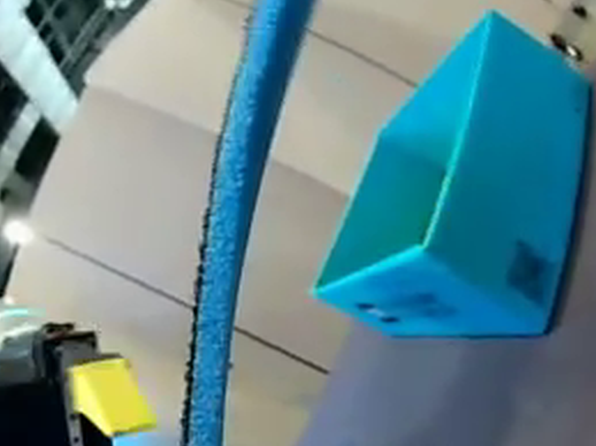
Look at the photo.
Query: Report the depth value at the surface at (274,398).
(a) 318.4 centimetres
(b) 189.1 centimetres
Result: b
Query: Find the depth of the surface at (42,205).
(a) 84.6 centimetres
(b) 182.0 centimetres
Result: b
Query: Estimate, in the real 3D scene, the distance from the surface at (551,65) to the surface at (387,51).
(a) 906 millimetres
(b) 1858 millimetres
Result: b
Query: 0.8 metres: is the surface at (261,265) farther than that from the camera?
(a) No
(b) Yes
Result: b
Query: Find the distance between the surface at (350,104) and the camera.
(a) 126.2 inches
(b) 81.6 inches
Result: b
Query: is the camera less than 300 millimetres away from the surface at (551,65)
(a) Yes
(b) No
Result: b
